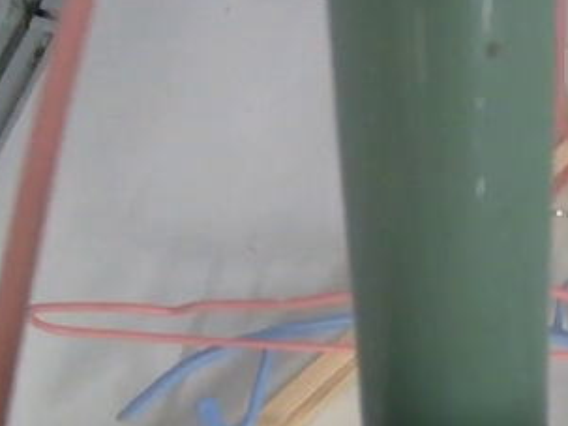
<question>Tell me the distance between the camera and the surface at column 239, row 319. Reply in plain English.</question>
<answer>The camera is 506 mm from the surface at column 239, row 319.</answer>
<question>Tell me the distance between the camera and the surface at column 220, row 336. Reply in plain English.</question>
<answer>The camera is 498 mm from the surface at column 220, row 336.</answer>
<question>Tell me the distance between the camera and the surface at column 139, row 246. Reply in plain English.</question>
<answer>The camera is 538 mm from the surface at column 139, row 246.</answer>
